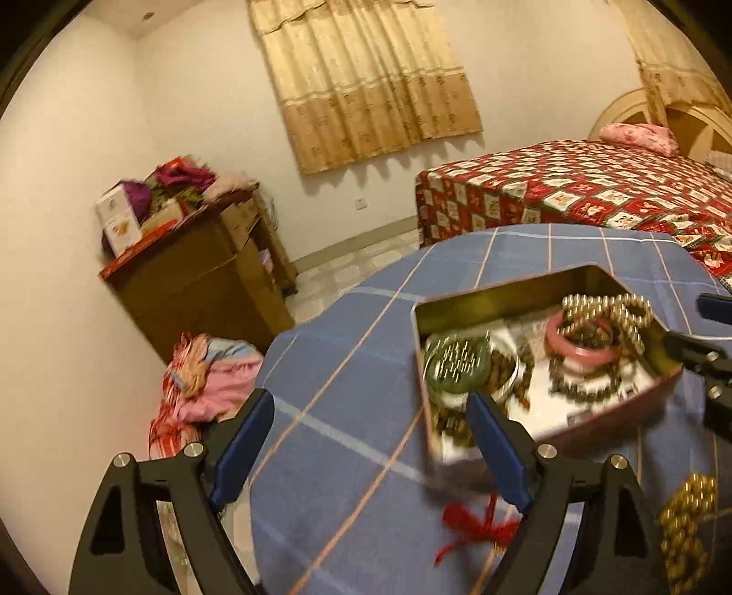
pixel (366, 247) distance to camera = 2.20 m.
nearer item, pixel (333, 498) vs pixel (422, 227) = Pixel (333, 498).
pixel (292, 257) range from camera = 2.15 m.
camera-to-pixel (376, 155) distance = 1.82 m.
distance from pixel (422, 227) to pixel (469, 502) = 1.43 m.
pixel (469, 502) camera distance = 0.14 m.
